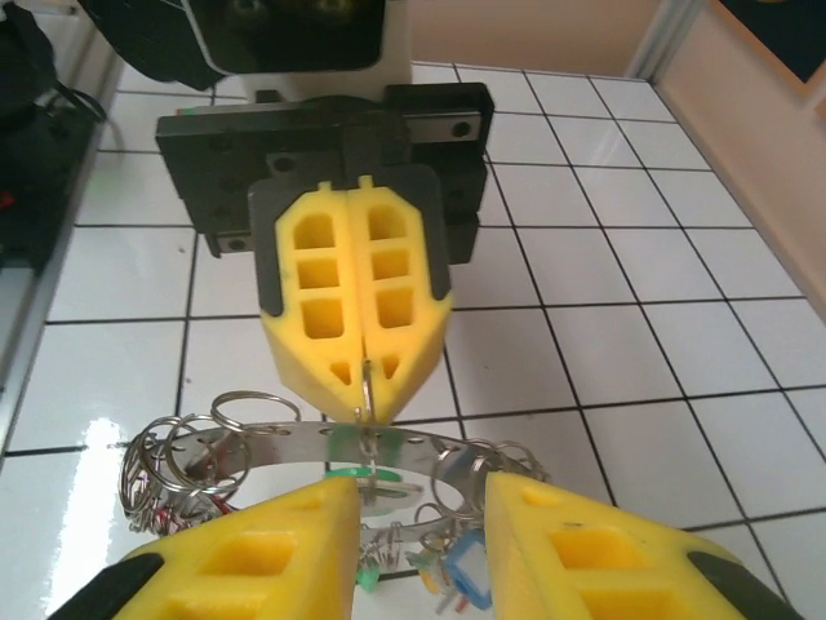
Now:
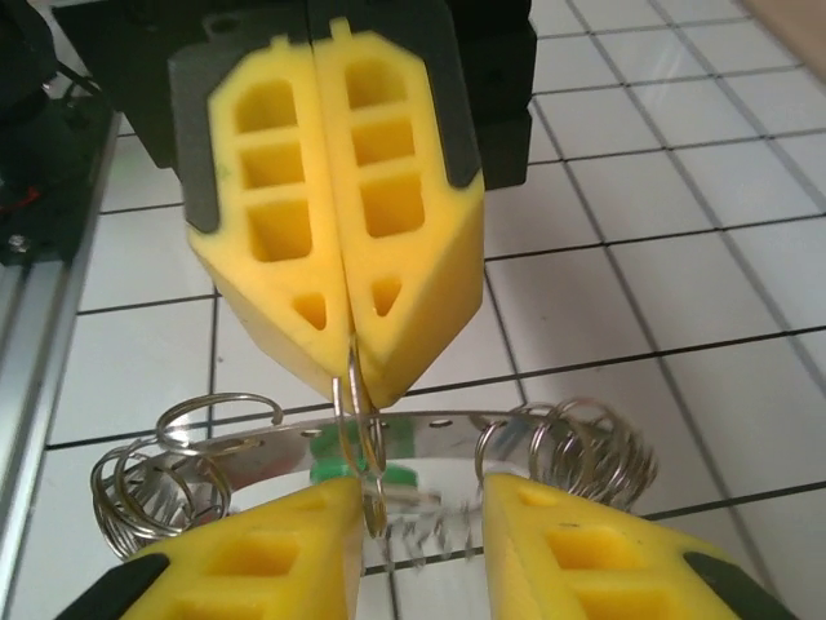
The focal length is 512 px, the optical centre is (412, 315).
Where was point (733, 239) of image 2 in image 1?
[650, 313]
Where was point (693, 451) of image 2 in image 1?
[603, 494]
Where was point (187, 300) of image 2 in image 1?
[159, 320]
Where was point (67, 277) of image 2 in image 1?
[36, 285]
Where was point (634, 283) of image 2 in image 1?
[565, 343]
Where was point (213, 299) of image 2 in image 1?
[184, 321]
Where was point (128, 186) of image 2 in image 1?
[104, 201]
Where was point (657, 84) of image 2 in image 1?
[596, 168]
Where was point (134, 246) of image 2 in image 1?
[108, 262]
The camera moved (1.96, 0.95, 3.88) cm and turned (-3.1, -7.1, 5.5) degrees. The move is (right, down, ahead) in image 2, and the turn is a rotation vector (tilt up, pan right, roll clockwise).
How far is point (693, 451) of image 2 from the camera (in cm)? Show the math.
Same point in image 1: (603, 494)
Lens distortion: small
Corrected for the turn = (603, 494) rotated by (3.1, 7.1, -5.5) degrees = (691, 450)
Disparity in x = 691 − 693 = -2 px, too small to triangulate
Estimated depth ≈ 31.1 cm
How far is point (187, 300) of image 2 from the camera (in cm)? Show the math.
Same point in image 1: (159, 320)
Lens distortion: small
Corrected for the turn = (159, 320) rotated by (3.1, 7.1, -5.5) degrees = (234, 313)
Disparity in x = 234 − 187 = 47 px
Pixels from centre = 234 − 412 = -178 px
Depth = (focal length × move right − pixels from centre × move ahead) / disparity = (512 × 1.96 − (-178) × 3.88) / 47 = (1003.52 − (-690.64)) / 47 = 1694.16 / 47 = 36.0 cm
